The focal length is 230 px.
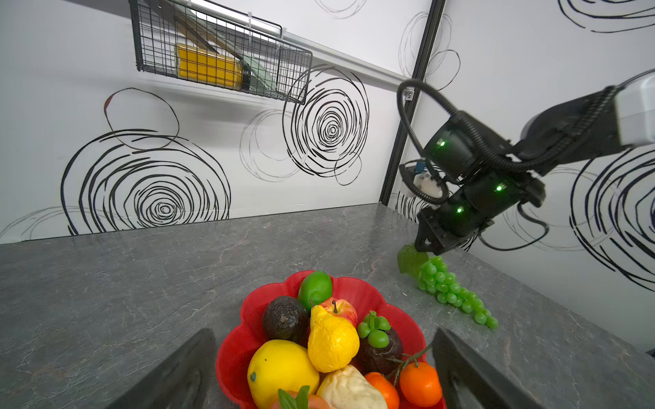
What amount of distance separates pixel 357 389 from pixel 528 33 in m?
0.835

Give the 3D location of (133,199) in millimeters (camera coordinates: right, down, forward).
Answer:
(-434, -17, 518)

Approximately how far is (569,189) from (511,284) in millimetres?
249

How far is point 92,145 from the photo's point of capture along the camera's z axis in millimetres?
455

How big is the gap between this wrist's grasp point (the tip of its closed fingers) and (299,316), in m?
0.197

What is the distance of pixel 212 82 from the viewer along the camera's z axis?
1.192ft

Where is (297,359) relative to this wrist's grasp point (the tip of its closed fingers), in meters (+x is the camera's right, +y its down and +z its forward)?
(-0.028, 0.094, 0.139)

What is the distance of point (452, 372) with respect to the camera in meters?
0.080

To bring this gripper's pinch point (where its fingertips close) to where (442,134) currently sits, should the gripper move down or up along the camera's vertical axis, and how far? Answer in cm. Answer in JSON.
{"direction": "up", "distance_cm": 14.1}

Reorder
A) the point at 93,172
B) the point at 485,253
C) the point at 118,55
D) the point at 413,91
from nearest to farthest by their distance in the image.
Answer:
the point at 118,55, the point at 93,172, the point at 485,253, the point at 413,91

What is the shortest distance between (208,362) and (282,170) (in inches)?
24.78

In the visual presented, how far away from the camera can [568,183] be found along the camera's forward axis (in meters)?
0.538

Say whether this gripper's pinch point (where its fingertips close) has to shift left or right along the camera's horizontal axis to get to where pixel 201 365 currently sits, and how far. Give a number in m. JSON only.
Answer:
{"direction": "left", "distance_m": 0.045}

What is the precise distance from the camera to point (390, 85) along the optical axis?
79.3 cm

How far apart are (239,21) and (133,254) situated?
0.475m

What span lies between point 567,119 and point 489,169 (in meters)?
0.077

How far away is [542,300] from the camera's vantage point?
1.717 ft

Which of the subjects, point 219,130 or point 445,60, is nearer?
point 219,130

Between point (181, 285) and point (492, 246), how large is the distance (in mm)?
792

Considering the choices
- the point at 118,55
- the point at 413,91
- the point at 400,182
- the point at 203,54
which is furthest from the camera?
the point at 400,182

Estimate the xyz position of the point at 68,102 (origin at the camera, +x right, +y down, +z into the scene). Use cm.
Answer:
(-47.0, -18.0, 41.8)

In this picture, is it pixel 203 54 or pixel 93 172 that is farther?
pixel 93 172

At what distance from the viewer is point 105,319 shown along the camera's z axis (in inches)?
12.12

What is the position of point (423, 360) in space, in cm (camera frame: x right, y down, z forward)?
(11.7, 17.0, 27.4)

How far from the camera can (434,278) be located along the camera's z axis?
1.496 feet

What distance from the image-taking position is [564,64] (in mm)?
532

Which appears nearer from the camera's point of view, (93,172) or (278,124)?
(93,172)
